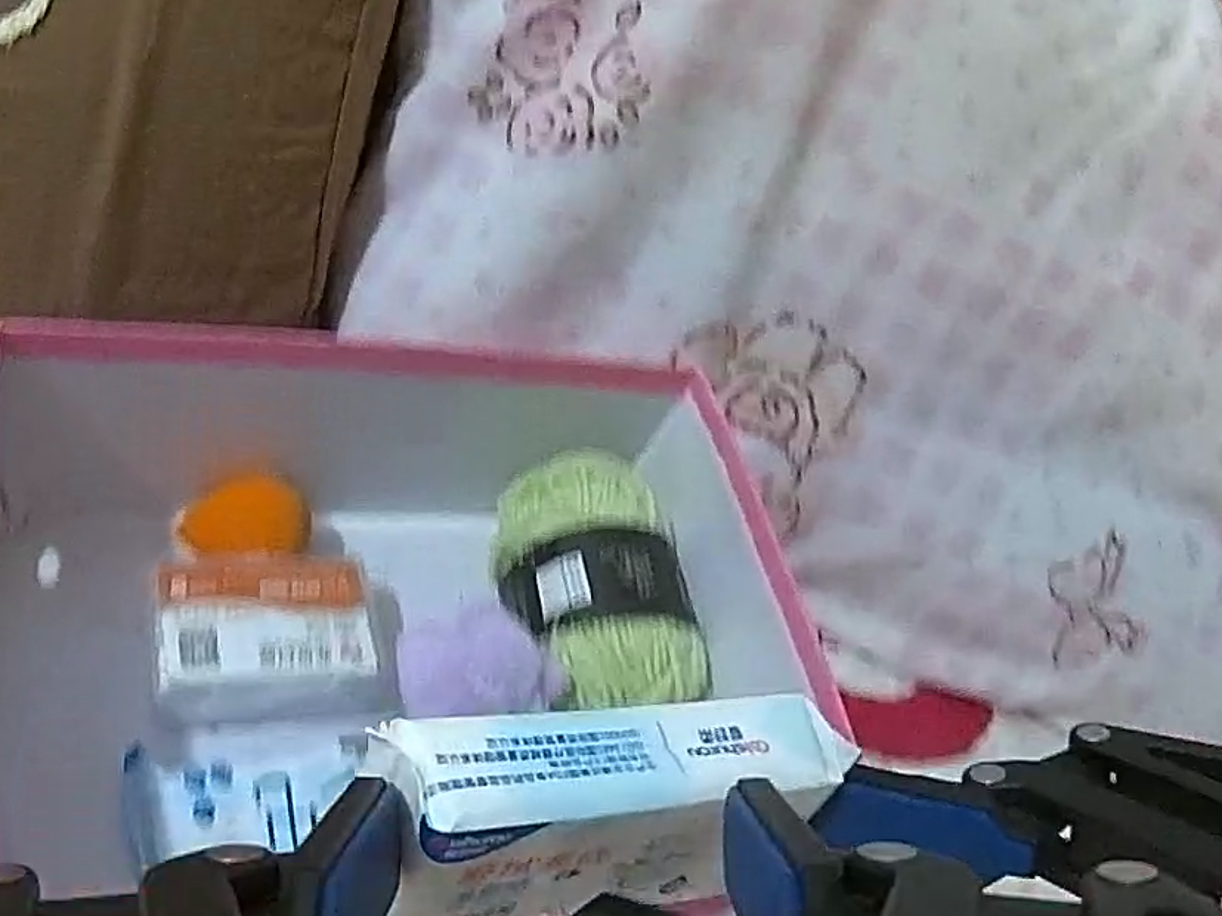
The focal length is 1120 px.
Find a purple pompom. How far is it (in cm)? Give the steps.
Location: (470, 670)
Endpoints: (396, 663), (549, 655)
Size in the image = √((549 - 396)² + (663 - 655)²) = 153 px
Physical size ≈ 5.6 cm
Depth = focal length · physical size / size in the image = 1120 · 5.6 / 153 = 41.0 cm
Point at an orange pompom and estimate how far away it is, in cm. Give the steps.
Location: (250, 517)
Endpoints: (182, 513), (309, 513)
Size in the image = 309 - 182 = 127 px
Physical size ≈ 5.1 cm
Depth = focal length · physical size / size in the image = 1120 · 5.1 / 127 = 45.0 cm
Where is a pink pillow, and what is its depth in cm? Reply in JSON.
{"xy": [913, 151], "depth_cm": 42.9}
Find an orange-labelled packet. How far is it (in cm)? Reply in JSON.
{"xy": [262, 646], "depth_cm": 39.2}
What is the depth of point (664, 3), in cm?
38.3
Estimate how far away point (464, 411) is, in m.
0.440
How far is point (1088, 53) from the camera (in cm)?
40.4
